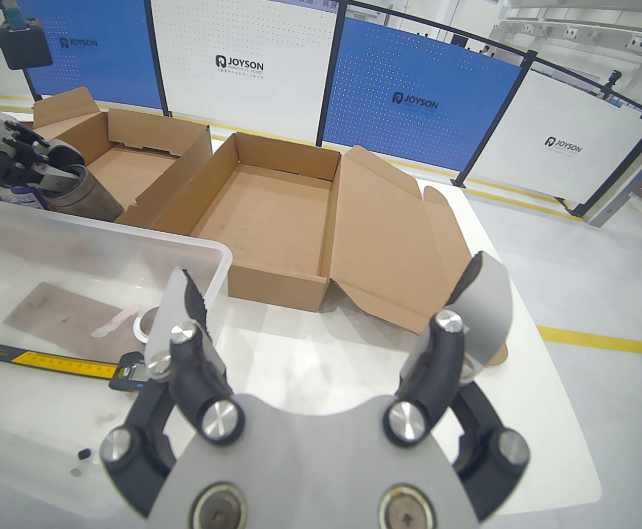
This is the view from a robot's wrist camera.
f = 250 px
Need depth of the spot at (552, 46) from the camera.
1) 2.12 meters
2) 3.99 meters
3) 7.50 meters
1
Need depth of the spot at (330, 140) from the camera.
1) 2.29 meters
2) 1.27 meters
1
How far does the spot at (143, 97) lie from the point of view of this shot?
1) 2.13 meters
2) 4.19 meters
1
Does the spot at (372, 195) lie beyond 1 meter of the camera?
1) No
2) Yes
1
